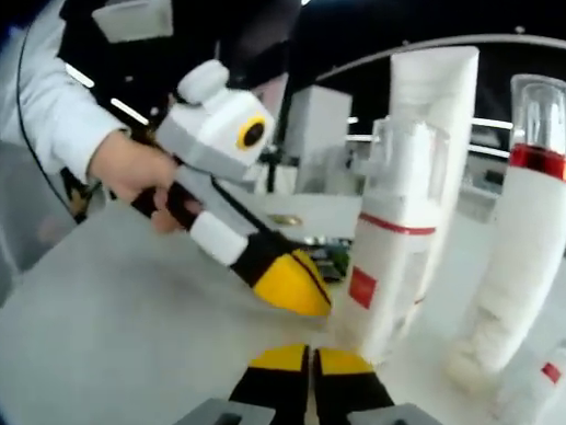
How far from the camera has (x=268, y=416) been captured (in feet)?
0.152

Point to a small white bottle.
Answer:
(526, 398)

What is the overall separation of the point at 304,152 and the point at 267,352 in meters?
4.377

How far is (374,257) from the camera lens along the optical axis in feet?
0.284

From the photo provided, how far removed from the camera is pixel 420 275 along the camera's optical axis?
0.082m

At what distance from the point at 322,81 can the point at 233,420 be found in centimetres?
509.1

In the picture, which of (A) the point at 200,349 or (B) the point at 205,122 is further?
(B) the point at 205,122

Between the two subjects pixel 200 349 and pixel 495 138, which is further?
pixel 495 138

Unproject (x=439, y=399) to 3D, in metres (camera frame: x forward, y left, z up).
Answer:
(0.068, -0.076, -0.093)

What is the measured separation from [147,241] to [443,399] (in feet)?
1.044

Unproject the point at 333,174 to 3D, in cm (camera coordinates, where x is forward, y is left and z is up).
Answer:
(373.2, -81.5, 63.1)

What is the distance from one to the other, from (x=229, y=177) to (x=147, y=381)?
15.5 cm

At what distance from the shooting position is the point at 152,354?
0.096m

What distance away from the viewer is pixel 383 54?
2.747 m

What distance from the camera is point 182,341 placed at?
111mm

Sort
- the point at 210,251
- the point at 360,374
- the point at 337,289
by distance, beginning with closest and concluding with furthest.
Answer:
the point at 360,374 → the point at 210,251 → the point at 337,289

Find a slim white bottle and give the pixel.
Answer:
(526, 239)

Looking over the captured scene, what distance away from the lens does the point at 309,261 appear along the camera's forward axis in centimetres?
16.2

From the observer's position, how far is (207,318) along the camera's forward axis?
0.443ft
